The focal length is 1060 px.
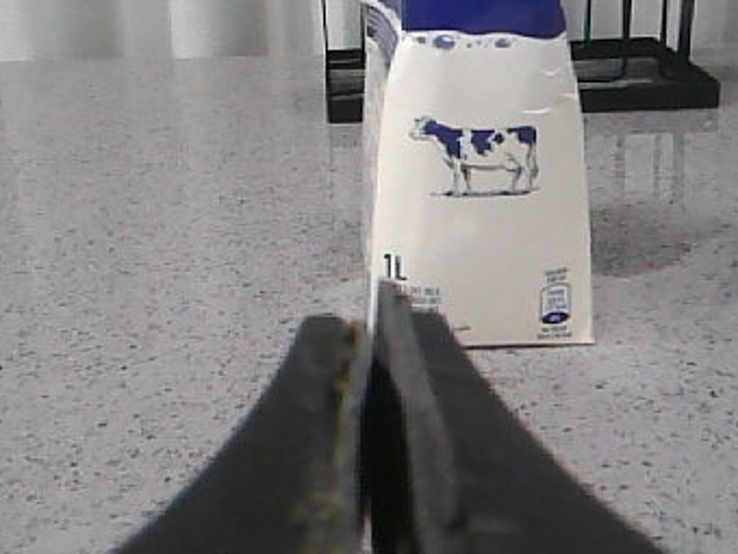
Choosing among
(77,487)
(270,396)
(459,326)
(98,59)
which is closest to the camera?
(270,396)

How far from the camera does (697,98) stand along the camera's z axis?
61.3cm

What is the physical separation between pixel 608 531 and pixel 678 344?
295 mm

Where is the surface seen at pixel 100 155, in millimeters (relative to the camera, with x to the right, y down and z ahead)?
(-144, -65, 569)

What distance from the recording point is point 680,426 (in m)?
0.316

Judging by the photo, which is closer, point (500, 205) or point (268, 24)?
point (500, 205)

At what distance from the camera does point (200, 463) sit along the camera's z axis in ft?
1.007

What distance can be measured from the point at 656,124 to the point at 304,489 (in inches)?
21.28

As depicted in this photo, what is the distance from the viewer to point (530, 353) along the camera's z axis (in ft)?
1.173

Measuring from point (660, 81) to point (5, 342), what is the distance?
441mm

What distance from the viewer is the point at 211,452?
1.020ft

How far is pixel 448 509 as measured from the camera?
8.0 cm

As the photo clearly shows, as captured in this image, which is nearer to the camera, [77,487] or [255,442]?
[255,442]

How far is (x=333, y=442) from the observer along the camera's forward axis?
0.090 metres

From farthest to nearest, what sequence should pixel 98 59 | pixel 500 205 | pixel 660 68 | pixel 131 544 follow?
pixel 98 59, pixel 660 68, pixel 500 205, pixel 131 544

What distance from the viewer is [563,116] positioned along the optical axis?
0.317m

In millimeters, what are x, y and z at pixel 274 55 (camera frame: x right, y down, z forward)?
(-70, -164, 778)

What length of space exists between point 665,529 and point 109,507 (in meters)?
0.142

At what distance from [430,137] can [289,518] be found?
248 millimetres

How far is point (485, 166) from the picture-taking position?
12.64 inches

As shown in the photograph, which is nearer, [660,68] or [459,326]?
[459,326]

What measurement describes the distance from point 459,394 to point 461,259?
0.240 metres

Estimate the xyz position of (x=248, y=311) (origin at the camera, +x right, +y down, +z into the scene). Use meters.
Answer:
(-0.044, 0.012, 0.391)
